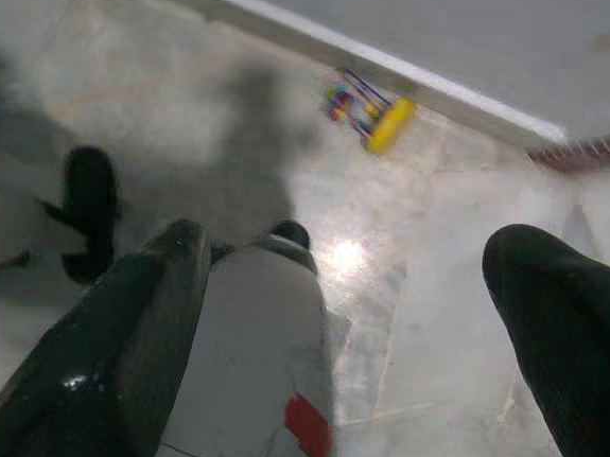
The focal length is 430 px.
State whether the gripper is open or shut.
open
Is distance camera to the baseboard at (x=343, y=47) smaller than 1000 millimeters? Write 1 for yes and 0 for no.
1
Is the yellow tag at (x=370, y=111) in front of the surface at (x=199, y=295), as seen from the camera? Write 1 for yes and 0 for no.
0
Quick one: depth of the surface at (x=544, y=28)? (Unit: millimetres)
319 millimeters.
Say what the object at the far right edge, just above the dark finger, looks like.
a ridged, reddish-brown cord-like object
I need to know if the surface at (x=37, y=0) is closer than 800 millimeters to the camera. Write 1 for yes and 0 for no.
1
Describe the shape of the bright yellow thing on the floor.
oblong, like a short cylinder
